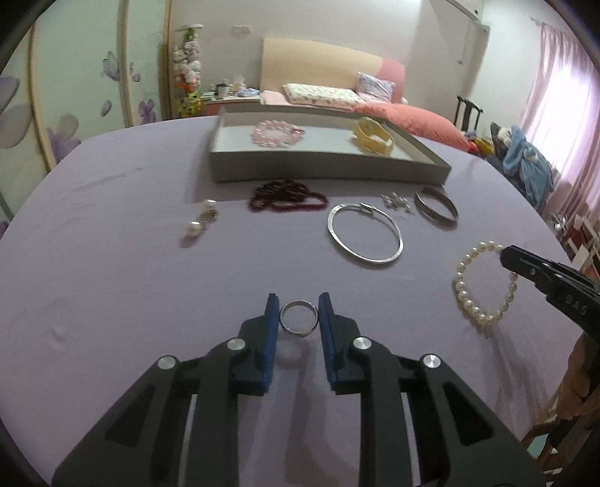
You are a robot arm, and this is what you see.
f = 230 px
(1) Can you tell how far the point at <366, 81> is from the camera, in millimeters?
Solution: 1730 millimeters
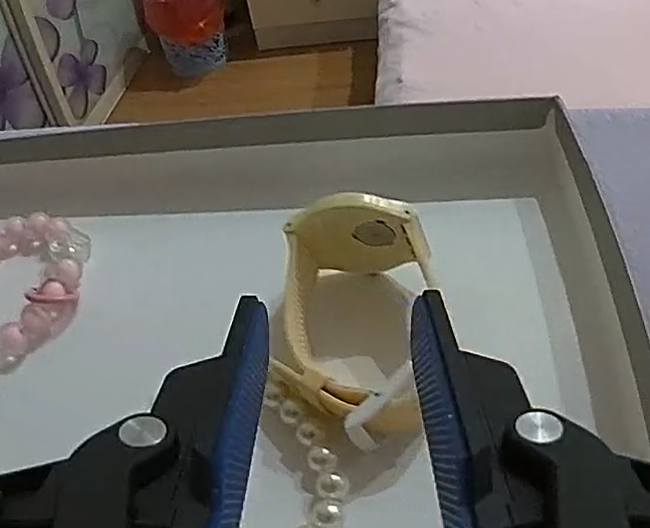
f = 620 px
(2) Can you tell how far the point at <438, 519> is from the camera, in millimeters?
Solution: 164 millimeters
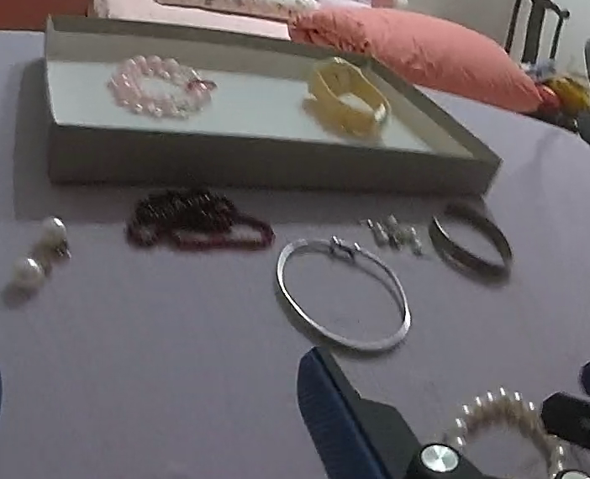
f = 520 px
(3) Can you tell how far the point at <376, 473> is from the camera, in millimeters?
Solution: 80 millimeters
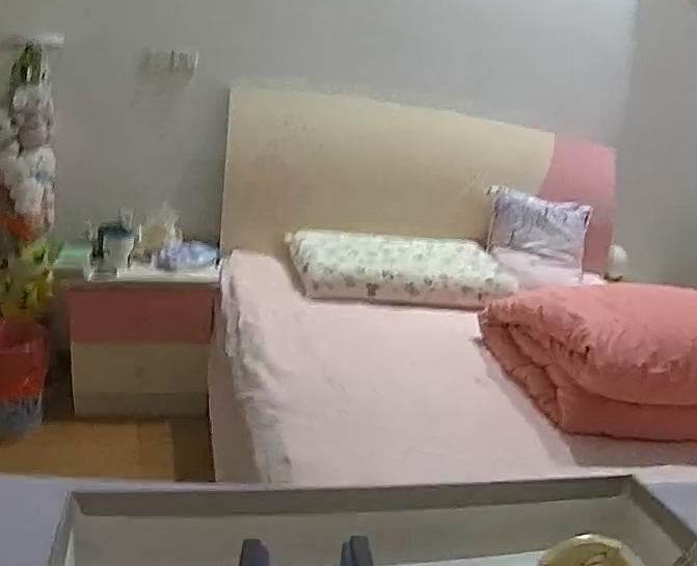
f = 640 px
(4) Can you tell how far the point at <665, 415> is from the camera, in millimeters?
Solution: 1179 millimeters
